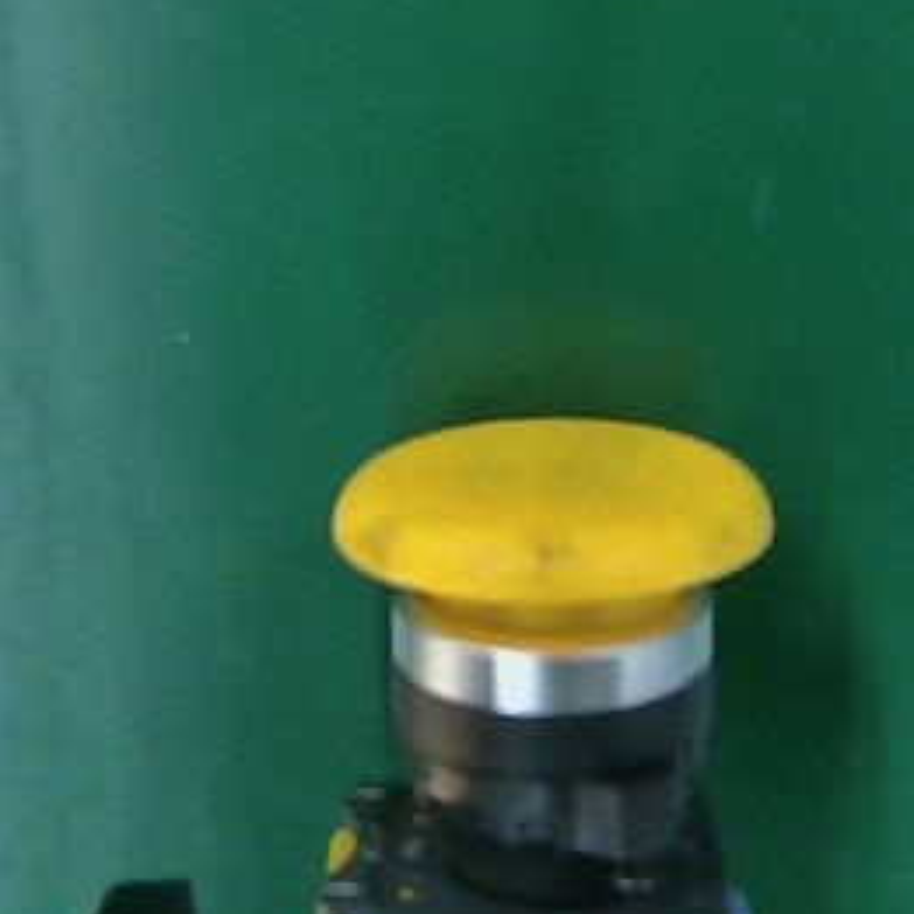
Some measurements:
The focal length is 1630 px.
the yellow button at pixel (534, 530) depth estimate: 14.7 cm
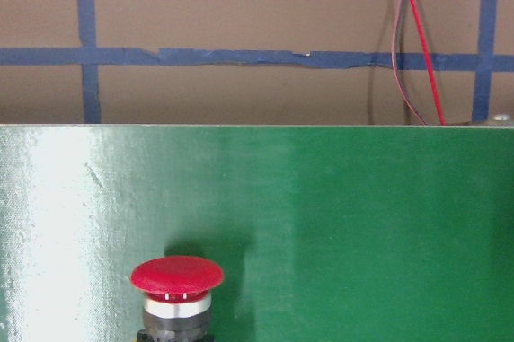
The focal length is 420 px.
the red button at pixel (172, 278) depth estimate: 17.4 cm
